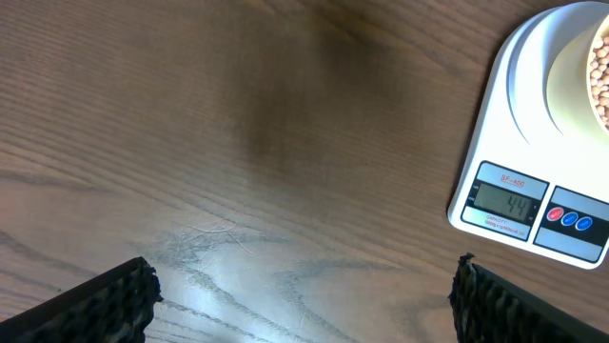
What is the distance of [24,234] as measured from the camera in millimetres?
238

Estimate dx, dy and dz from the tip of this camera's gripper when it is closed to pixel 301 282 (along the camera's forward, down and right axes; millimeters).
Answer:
(167, 60, -4)

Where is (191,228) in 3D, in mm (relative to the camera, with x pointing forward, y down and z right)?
(253, 46, -95)

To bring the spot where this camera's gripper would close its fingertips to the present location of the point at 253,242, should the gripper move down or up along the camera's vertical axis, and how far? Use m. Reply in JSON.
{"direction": "down", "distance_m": 0.025}

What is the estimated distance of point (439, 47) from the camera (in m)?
0.279

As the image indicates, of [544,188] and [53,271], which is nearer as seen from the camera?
[53,271]

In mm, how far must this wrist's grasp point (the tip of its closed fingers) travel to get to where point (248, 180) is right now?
172

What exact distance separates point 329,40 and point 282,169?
0.390 ft

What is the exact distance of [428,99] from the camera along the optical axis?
0.277m

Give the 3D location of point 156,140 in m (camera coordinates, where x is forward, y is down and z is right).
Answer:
(0.250, -0.026, -0.123)

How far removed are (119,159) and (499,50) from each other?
0.349m

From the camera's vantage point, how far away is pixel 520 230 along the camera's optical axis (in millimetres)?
268

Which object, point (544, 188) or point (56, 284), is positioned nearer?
point (56, 284)

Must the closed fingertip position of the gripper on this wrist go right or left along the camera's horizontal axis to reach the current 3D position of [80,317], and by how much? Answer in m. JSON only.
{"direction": "left", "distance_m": 0.048}

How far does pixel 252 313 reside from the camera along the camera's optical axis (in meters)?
0.257

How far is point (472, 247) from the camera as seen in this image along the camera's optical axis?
0.280 metres

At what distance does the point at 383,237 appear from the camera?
0.271 meters

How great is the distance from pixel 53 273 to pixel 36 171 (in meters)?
0.082

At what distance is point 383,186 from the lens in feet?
0.890

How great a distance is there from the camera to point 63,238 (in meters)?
0.241

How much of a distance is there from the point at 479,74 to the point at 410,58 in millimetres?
67

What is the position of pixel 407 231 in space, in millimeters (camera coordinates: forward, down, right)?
(273, 52, 89)

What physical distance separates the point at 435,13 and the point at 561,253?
24.4 cm

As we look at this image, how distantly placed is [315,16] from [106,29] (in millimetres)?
172
